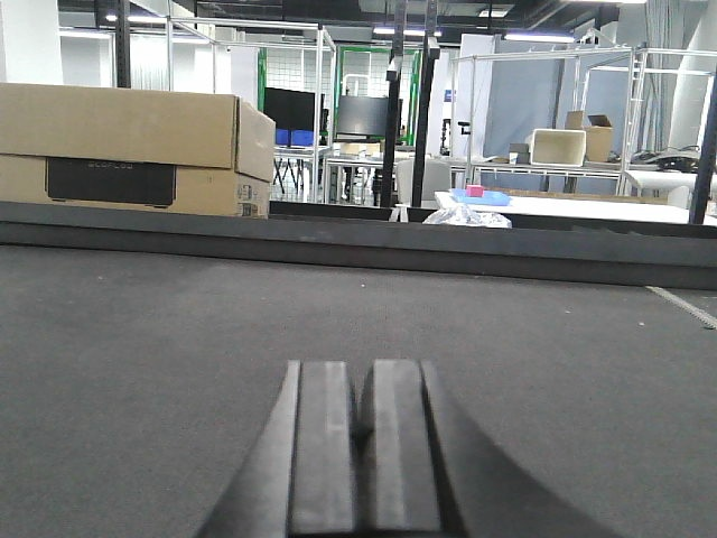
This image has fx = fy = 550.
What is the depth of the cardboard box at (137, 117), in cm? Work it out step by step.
Actual span ≈ 12.4 cm
Opposite edges: (133, 161), (140, 89)
Apparent span = √((140 − 133)² + (161 − 89)²) = 72 px
Depth = focal length × actual span ÷ apparent span = 550 × 12.4 ÷ 72 = 94.7 cm
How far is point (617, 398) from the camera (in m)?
0.534
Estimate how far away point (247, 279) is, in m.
0.863
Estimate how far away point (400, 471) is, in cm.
8.4
